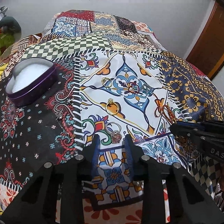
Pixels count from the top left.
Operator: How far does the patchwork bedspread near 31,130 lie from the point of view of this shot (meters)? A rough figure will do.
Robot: 0.11 m.
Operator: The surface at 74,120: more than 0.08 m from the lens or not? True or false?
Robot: True.
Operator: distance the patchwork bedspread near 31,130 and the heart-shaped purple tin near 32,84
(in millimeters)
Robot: 68 mm.
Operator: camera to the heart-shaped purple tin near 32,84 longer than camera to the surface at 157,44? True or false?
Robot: False.
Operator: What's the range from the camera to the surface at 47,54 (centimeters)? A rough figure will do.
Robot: 20 cm.
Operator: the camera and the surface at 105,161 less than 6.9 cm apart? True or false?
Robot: False.
